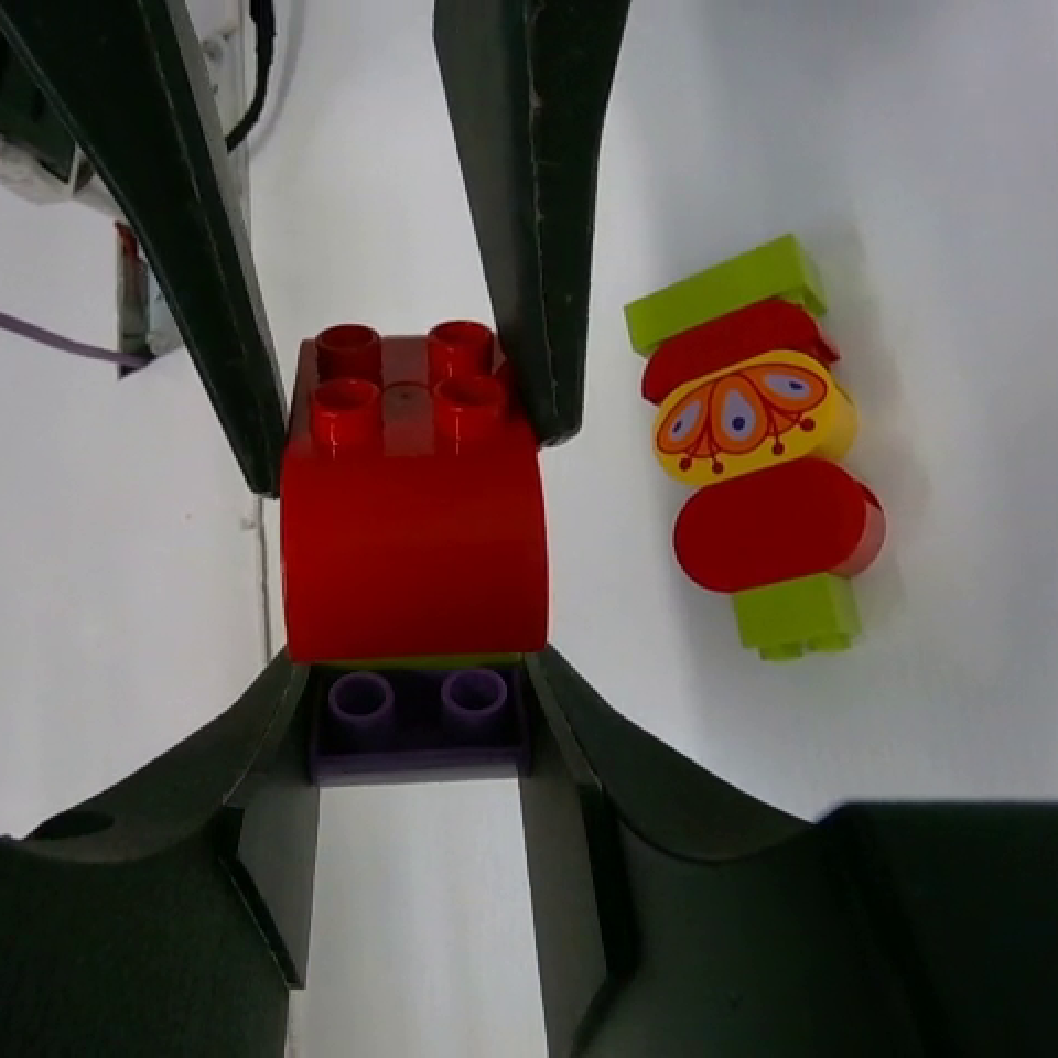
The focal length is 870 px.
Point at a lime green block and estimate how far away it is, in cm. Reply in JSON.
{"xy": [776, 270], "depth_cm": 29.2}
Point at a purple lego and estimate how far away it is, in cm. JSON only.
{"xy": [400, 726], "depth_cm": 12.5}
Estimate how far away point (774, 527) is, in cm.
28.2
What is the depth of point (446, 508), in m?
0.105
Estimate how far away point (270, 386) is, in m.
0.105
